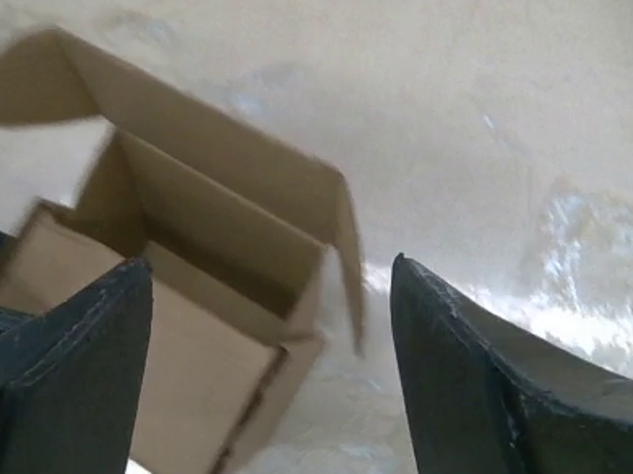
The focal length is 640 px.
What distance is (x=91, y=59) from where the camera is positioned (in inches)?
8.34

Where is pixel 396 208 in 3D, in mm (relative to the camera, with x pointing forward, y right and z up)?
(328, 40, 15)

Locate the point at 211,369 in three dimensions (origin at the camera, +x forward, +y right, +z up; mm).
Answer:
(218, -36, -45)

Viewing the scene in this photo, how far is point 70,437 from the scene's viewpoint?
0.303 ft

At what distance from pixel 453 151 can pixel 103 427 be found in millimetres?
258

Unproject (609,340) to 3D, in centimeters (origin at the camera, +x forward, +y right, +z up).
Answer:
(30.8, 13.5, -4.7)

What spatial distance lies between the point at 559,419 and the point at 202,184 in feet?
0.642

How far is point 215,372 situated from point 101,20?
248 mm

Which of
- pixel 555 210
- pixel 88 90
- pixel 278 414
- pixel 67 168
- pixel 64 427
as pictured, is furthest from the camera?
pixel 67 168

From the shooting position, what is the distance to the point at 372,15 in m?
0.350

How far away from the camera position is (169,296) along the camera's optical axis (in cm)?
22.5

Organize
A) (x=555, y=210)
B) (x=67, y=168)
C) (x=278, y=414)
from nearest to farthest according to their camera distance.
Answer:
1. (x=278, y=414)
2. (x=555, y=210)
3. (x=67, y=168)

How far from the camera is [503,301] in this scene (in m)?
0.315

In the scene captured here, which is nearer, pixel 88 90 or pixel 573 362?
pixel 573 362

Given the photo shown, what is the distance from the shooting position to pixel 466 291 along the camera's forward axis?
318 millimetres

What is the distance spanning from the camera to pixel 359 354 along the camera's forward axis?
0.317m

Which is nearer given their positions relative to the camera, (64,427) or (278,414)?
(64,427)

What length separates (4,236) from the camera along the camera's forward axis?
24.1cm

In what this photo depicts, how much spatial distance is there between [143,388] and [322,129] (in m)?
0.177

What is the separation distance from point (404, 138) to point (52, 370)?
0.895 feet

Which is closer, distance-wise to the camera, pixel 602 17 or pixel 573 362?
pixel 573 362

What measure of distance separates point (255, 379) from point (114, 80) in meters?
0.114

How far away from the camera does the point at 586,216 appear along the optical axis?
31.9 centimetres
